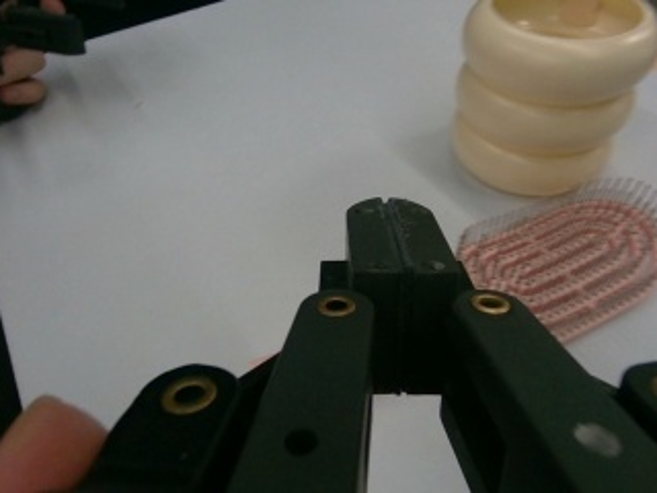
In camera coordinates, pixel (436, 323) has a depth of 0.083 m.
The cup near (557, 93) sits 0.216 m from the camera.
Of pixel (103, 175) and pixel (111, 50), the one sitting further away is pixel (111, 50).
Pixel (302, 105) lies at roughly 0.363 m from the camera.
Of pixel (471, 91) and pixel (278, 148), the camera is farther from pixel (278, 148).
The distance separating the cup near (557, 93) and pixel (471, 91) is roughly 0.054 m.
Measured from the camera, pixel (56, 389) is 0.225 m away.
